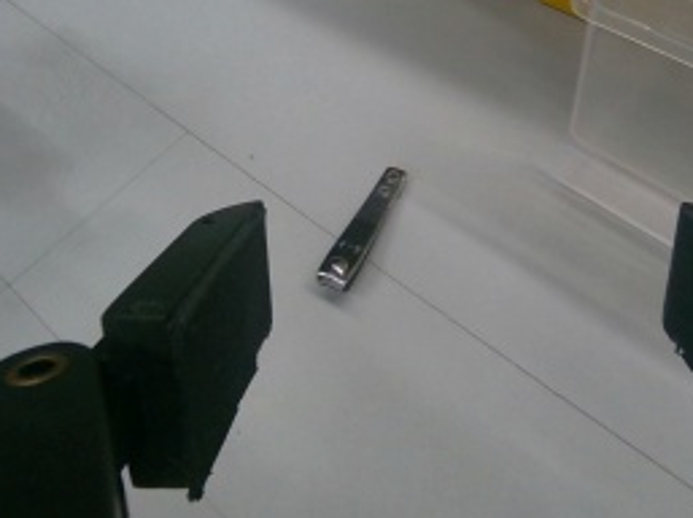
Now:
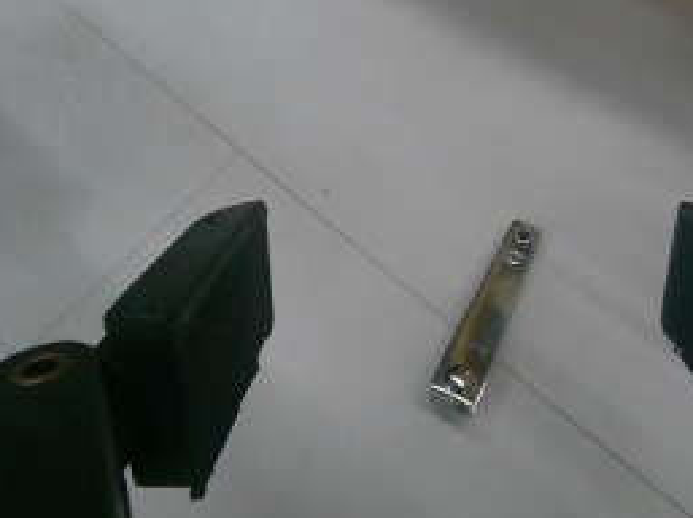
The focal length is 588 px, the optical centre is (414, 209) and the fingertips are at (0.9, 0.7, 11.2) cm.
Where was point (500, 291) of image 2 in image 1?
[373, 212]
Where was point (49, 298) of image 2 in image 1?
[38, 236]
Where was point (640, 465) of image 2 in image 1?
[468, 324]
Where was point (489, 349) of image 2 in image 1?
[361, 249]
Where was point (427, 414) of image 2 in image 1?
[314, 296]
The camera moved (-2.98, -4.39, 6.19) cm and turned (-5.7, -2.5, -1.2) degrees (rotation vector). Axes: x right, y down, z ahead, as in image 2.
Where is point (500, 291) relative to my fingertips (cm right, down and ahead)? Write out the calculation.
Match in image 1: (373, 212)
Lens distortion: small
With the camera's turn undone = (373, 212) rotated by (5.7, 2.5, 1.2) degrees = (399, 153)
Shift in y = 153 − 291 = -138 px
Pixels from centre = 153 − 209 = -56 px
Depth = (focal length × move down − pixels from centre × move ahead) ÷ shift = (588 × (-4.39) − (-56) × 6.19) ÷ (-138) = (-2581.32 − (-346.64)) ÷ (-138) = -2234.68 ÷ (-138) = 16.2 cm
Right of the camera = (x − centre x) × depth ÷ focal length = (500 − 414) × 16.2 ÷ 588 = 2.4 cm
Down from the camera = (y − centre y) × depth ÷ focal length = (291 − 209) × 16.2 ÷ 588 = 2.3 cm
From the fingertips = (right, down, depth) − fingertips = (2.4, 2.3, 16.2) − (0.9, 0.7, 11.2) = (1.5, 1.6, 5.0) cm
Would closing now pinch that exact spot? no
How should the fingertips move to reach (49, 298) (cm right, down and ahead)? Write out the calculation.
Match in image 1: (38, 236)
Lens distortion: small
With the camera's turn undone = (38, 236) rotated by (5.7, 2.5, 1.2) degrees = (73, 170)
Shift in y = 170 − 298 = -128 px
Pixels from centre = 170 − 209 = -39 px
Depth = (focal length × move down − pixels from centre × move ahead) ÷ shift = (588 × (-4.39) − (-39) × 6.19) ÷ (-128) = (-2581.32 − (-241.41)) ÷ (-128) = -2339.91 ÷ (-128) = 18.3 cm
Right of the camera = (x − centre x) × depth ÷ focal length = (49 − 414) × 18.3 ÷ 588 = -11.4 cm
Down from the camera = (y − centre y) × depth ÷ focal length = (298 − 209) × 18.3 ÷ 588 = 2.8 cm
From the fingertips = (right, down, depth) − fingertips = (-11.4, 2.8, 18.3) − (0.9, 0.7, 11.2) = (-12.3, 2.1, 7.1) cm
Would closing now pinch that exact spot? no
